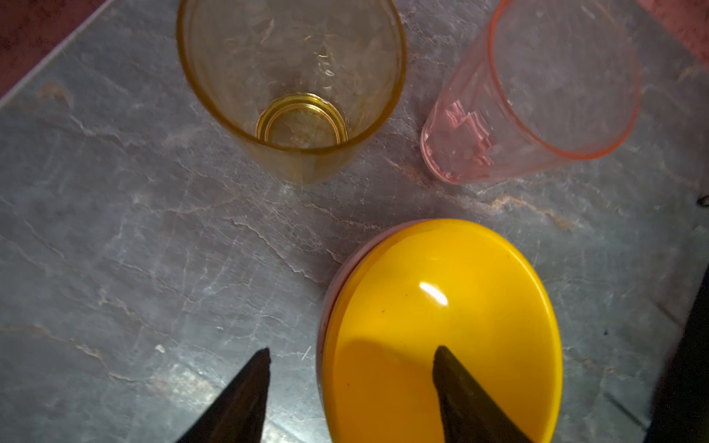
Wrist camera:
(1) pixel column 352, row 246 vs the yellow bowl at column 441, row 306, which is further away
Solution: Pixel column 352, row 246
(2) Say how far pixel column 646, row 209 is from the yellow bowl at column 441, row 306. I need it in m.
Solution: 0.242 metres
(3) If I'm looking through this camera, how far away is pixel column 436, row 180? I need it in m.
Solution: 0.197 metres
(4) How far does the camera sit from pixel column 646, row 209? I need it in m.
Solution: 0.232 metres
(5) What's the z-distance of pixel column 121, row 67 from the camera? I need it in m.
Solution: 0.166 metres
